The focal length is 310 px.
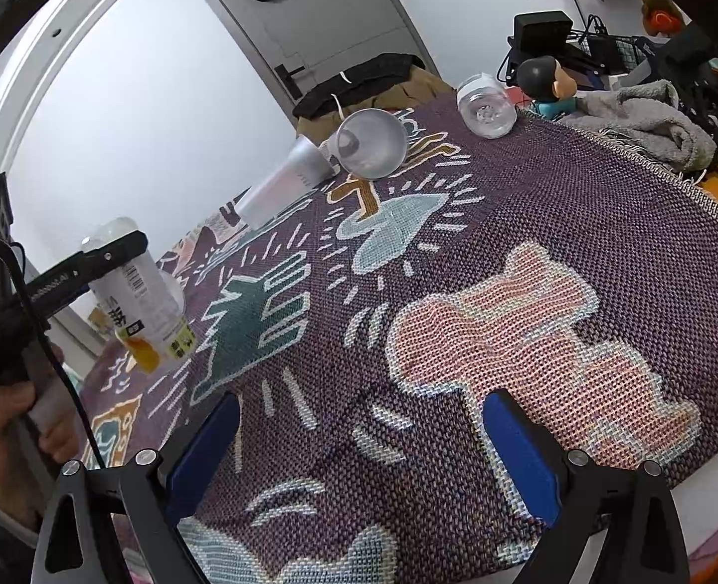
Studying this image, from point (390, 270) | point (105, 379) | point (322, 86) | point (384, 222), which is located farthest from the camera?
point (322, 86)

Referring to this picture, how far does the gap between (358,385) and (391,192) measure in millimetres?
219

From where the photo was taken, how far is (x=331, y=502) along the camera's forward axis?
0.387 ft

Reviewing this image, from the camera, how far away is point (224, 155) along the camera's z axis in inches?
62.48

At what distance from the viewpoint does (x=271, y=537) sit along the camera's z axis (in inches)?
4.47

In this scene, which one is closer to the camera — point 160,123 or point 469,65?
point 469,65

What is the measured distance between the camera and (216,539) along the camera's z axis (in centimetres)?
12.1

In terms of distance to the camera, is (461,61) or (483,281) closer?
(483,281)

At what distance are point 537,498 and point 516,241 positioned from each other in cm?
15.1

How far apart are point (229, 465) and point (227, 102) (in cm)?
184.7

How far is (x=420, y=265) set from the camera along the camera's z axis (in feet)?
0.67

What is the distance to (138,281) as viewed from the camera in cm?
19.3

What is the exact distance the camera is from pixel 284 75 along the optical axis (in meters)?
1.36

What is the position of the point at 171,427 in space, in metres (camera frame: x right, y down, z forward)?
(-0.167, 0.117, 0.216)

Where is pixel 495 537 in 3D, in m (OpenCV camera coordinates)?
(0.050, 0.088, 0.076)

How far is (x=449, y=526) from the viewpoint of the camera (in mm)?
89

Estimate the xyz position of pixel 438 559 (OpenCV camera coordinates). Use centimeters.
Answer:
(3.0, 9.9, 7.9)

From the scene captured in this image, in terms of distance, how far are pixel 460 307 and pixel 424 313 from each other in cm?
2.1

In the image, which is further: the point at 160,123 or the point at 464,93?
the point at 160,123

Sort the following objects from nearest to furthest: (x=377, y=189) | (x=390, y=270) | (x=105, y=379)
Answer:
(x=390, y=270), (x=377, y=189), (x=105, y=379)

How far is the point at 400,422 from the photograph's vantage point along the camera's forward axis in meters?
0.13

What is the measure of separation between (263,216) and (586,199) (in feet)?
1.37

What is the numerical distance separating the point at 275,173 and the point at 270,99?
1.41 meters
